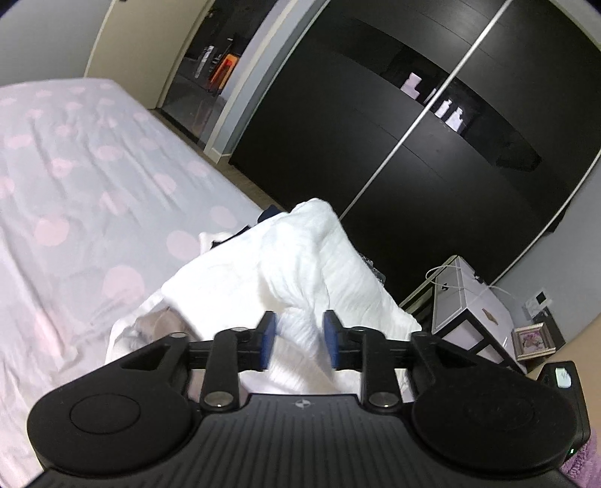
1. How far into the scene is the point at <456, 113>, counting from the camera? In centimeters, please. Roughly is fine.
107 centimeters
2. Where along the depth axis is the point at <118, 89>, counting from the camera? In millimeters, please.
727 millimeters
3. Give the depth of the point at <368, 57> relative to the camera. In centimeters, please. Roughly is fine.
114 centimeters
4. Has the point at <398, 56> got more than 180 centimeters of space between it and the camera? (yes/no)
no
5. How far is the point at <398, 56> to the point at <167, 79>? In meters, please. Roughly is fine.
1.56 meters
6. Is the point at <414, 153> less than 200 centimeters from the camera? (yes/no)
yes
